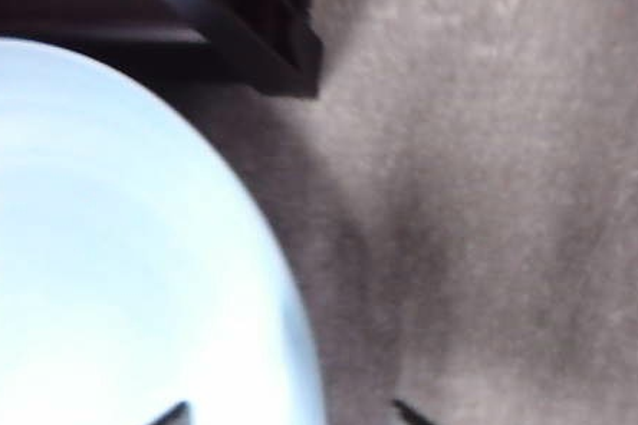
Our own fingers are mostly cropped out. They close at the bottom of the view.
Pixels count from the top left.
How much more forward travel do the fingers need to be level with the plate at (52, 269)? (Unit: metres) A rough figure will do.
around 0.07 metres
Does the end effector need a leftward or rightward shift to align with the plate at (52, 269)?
left
